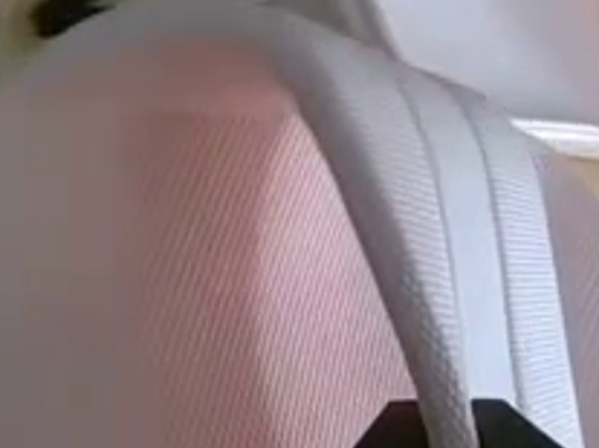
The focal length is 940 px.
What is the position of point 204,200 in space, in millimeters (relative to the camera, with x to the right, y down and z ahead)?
(-14, -3, 142)

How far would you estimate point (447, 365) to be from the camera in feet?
0.294

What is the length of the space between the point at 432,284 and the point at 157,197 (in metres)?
0.061

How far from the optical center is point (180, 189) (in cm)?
14.2

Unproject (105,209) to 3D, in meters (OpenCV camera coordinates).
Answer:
(-0.029, -0.002, 0.143)

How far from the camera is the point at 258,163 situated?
141mm

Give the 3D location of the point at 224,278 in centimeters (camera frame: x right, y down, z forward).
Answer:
(-1.1, 0.8, 14.0)

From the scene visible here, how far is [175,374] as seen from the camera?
0.451 feet

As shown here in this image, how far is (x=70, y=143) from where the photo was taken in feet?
0.469

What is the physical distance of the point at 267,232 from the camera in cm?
14.0

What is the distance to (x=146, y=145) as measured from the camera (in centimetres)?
14.3

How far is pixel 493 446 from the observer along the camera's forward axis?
88mm

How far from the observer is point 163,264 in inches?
5.54
